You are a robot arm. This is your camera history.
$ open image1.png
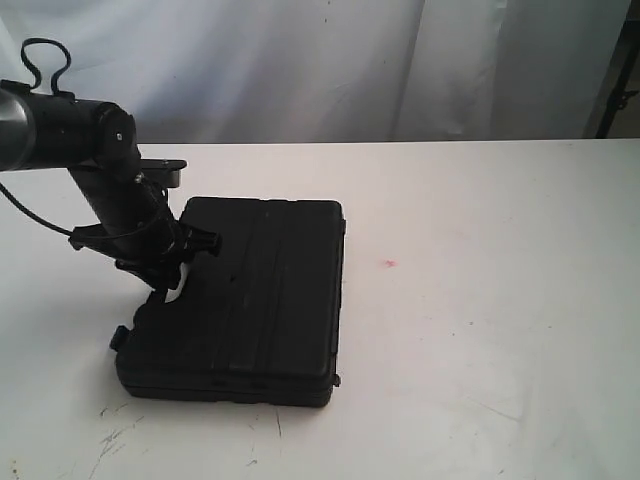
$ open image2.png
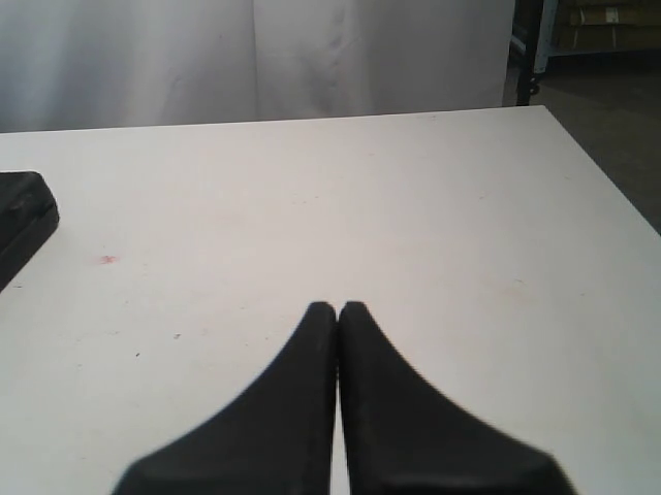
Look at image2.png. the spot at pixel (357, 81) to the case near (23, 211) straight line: 542 mm
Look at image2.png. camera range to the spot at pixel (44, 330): 378 mm
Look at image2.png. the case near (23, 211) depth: 419 mm
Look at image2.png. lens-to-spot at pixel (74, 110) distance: 849 mm
